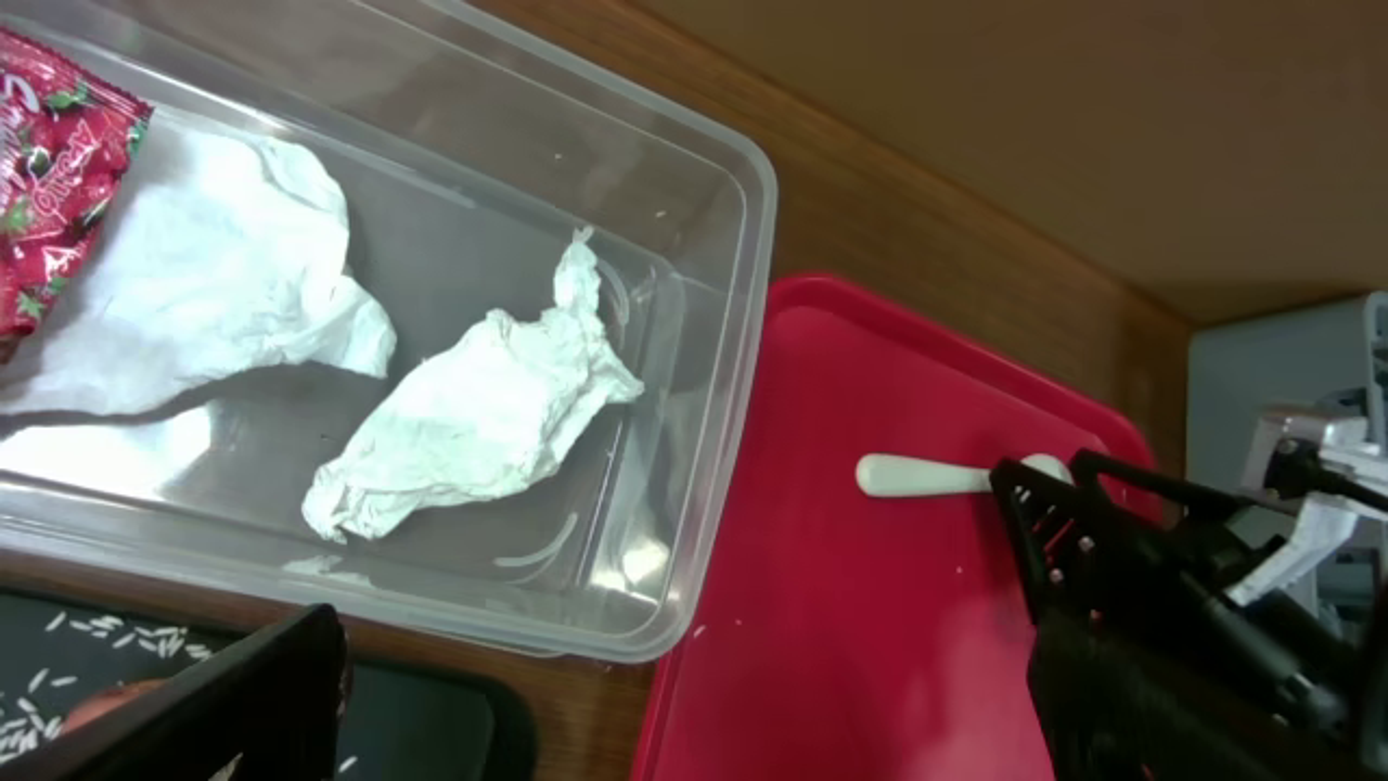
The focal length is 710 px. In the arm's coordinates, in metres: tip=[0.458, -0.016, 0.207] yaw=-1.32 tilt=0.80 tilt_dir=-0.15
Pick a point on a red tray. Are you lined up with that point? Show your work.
Red tray: pixel (840, 675)
Going straight down, the gripper lands at: (494, 599)
Error right in the image ≈ 0.167 m
Error up in the image ≈ -0.036 m
Image right, in the arm's axes = (cos(yaw), sin(yaw)) = (cos(-1.32), sin(-1.32)) = (0.248, -0.969)
Image up, in the arm's axes = (-sin(yaw), cos(yaw)) = (0.969, 0.248)
Move = error right * image right + error up * image up = 0.167 * (0.248, -0.969) + (-0.036) * (0.969, 0.248) = (0.007, -0.171) m
New position = tip + move = (0.458, -0.016) + (0.007, -0.171) = (0.465, -0.187) m
Distance to move = sqrt(0.007^2 + (-0.171)^2) = 0.171 m
Lined up (within 0.02 m)? 0.171 >= 0.02, so no
